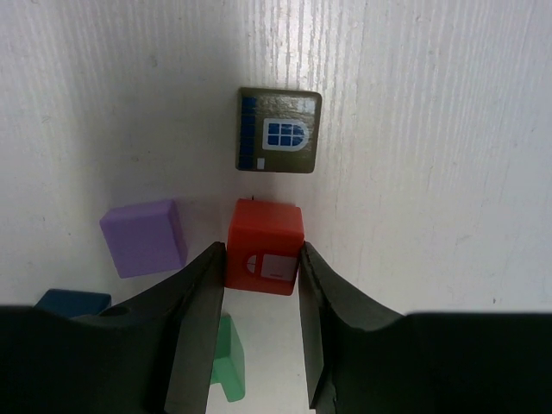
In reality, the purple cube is 3 cm wide.
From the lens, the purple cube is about 14 cm away.
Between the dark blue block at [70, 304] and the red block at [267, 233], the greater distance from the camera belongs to the dark blue block.
